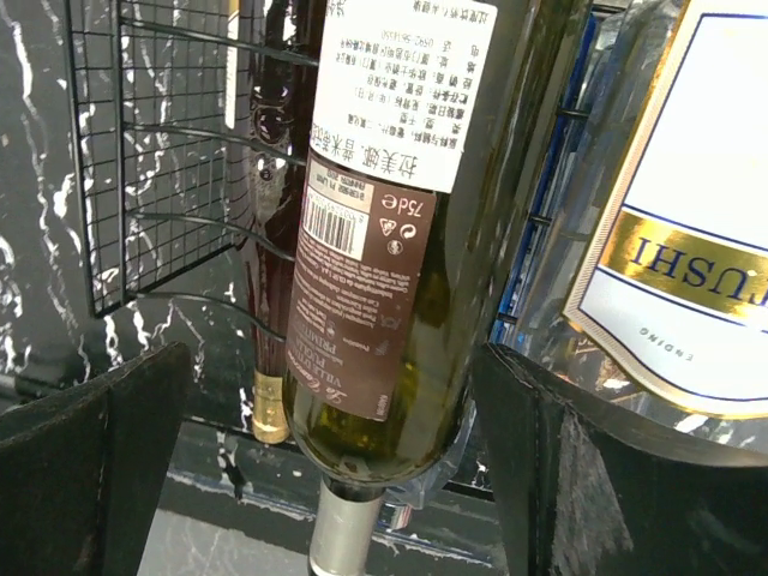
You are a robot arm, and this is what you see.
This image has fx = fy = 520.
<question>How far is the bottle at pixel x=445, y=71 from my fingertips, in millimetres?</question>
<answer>81mm</answer>
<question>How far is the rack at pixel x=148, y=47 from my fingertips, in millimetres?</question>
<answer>292mm</answer>
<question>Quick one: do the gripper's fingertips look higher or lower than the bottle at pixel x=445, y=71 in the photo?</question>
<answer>lower</answer>
